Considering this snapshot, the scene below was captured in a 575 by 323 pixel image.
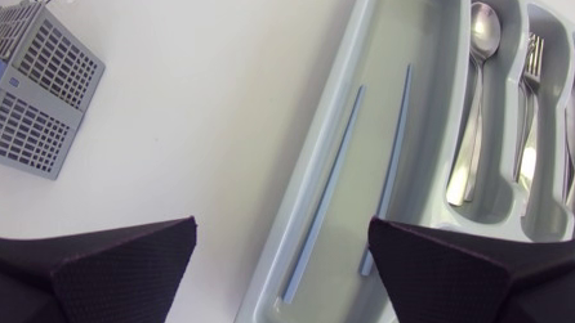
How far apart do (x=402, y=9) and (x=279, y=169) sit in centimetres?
19.8

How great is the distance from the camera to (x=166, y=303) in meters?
0.087

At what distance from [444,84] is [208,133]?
191 millimetres

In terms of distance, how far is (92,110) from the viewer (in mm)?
260

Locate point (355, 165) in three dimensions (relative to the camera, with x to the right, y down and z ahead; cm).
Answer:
(5.1, 0.3, 21.7)

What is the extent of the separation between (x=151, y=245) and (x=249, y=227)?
14.1 cm

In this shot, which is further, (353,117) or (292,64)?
(292,64)

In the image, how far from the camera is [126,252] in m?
0.065

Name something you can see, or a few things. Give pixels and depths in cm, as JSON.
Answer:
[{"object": "spoon", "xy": [475, 128], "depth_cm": 20.7}, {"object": "fork", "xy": [530, 93], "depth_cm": 20.7}, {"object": "grey drawer tray", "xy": [408, 10], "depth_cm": 24.5}]

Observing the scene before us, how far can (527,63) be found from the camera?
208 millimetres

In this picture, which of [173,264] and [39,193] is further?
[39,193]

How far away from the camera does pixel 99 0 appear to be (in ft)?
1.022

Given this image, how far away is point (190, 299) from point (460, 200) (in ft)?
0.737

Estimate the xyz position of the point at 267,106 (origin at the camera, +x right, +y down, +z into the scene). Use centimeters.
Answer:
(-1.6, -4.5, 23.8)

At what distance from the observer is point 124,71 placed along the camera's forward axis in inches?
10.51

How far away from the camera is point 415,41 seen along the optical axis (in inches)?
9.31

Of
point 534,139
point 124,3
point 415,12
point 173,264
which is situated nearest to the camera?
point 173,264

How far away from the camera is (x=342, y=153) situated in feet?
0.714
